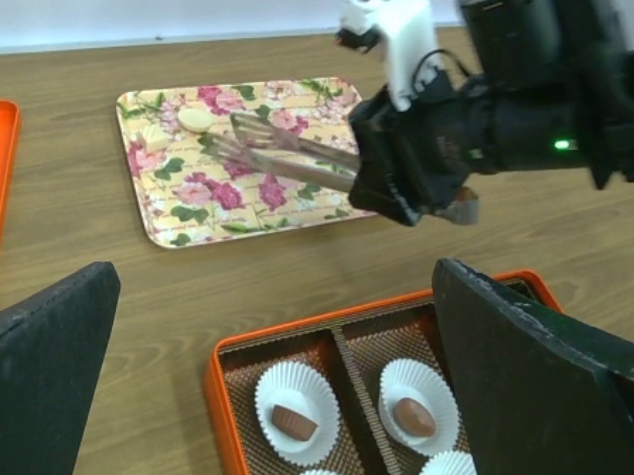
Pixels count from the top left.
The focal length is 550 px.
Q1. To tow the floral tray located at (197,201) toward the nearer side edge of the picture, do you pull it right?
A1. no

Q2. In normalised coordinates running from -1 at the right edge to +1 at the left edge, is the floral tray located at (197,201)'s horizontal coordinate negative or positive?
A2. positive

